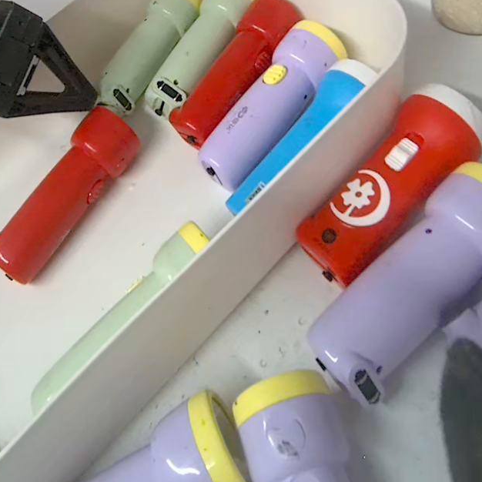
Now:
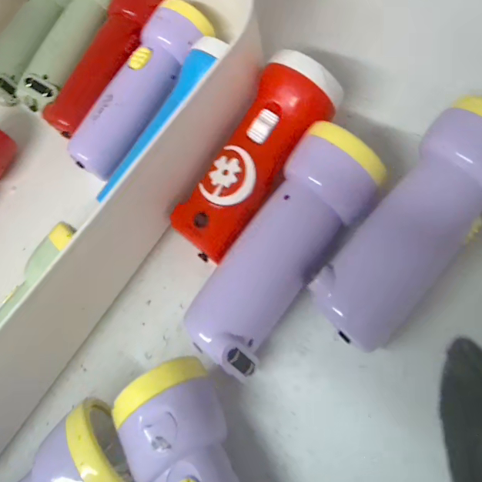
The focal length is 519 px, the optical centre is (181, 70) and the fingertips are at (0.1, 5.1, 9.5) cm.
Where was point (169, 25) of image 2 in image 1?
[304, 46]
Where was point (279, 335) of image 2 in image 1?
[409, 371]
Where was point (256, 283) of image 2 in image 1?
[388, 312]
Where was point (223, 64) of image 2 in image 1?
[370, 92]
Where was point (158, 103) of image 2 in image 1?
[291, 121]
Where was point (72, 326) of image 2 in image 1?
[197, 323]
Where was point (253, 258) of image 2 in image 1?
[388, 287]
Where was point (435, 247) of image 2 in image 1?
out of view
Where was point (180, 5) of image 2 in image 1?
[317, 28]
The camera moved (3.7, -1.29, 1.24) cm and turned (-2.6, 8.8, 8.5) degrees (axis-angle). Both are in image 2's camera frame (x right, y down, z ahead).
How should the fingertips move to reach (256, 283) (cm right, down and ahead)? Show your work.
In image 1: (388, 312)
Lens distortion: small
Corrected for the turn = (388, 312) rotated by (2.6, -8.8, -8.5) degrees = (327, 247)
Parallax in x = 327 - 256 = 71 px
Pixels from centre = 327 - 181 = 146 px
Depth = (focal length · move right - pixels from centre · move ahead) / parallax = (519 · 3.7 - 146 · 1.24) / 71 = (1920.3 - 181.04) / 71 = 1739.26 / 71 = 24.5 cm
Right of the camera ≈ 3.5 cm
Down from the camera ≈ 9.4 cm
From the fingertips = (right, down, depth) - fingertips = (3.5, 9.4, 24.5) - (0.1, 5.1, 9.5) = (3.4, 4.3, 15.0) cm
Between the fingers? no
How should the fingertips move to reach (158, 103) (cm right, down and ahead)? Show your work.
In image 1: (291, 121)
Lens distortion: small
Corrected for the turn = (291, 121) rotated by (2.6, -8.8, -8.5) degrees = (214, 86)
Parallax in x = 214 - 158 = 56 px
Pixels from centre = 214 - 181 = 33 px
Depth = (focal length · move right - pixels from centre · move ahead) / parallax = (519 · 3.7 - 33 · 1.24) / 56 = (1920.3 - 40.92) / 56 = 1879.38 / 56 = 33.6 cm
Right of the camera = (x - centre x) · depth / focal length = (158 - 181) · 33.6 / 519 = -1.5 cm
Down from the camera = (y - centre y) · depth / focal length = (103 - 70) · 33.6 / 519 = 2.1 cm
From the fingertips = (right, down, depth) - fingertips = (-1.5, 2.1, 33.6) - (0.1, 5.1, 9.5) = (-1.6, -3.0, 24.1) cm
Between the fingers? no
